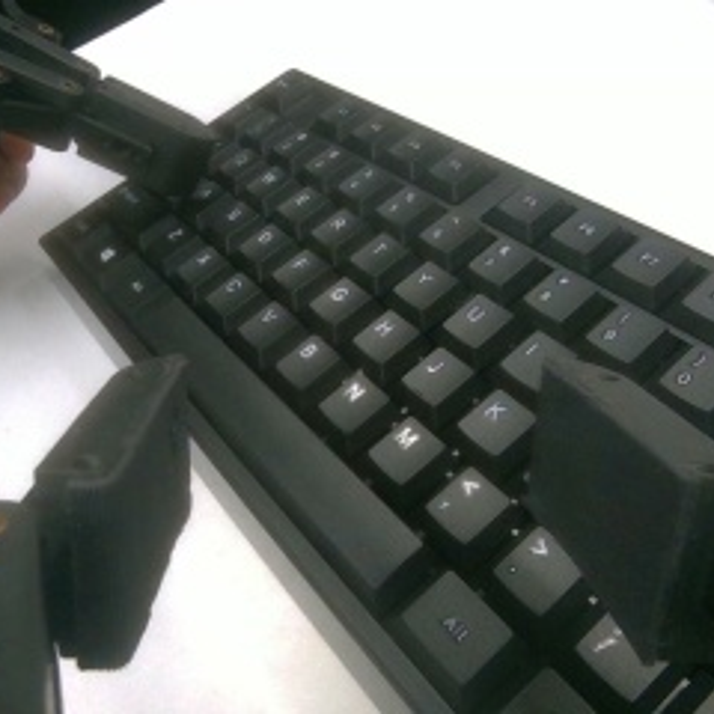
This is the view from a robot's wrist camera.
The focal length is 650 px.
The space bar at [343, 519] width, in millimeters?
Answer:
~17 millimeters.
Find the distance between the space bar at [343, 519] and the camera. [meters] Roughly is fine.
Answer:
~0.14 meters.
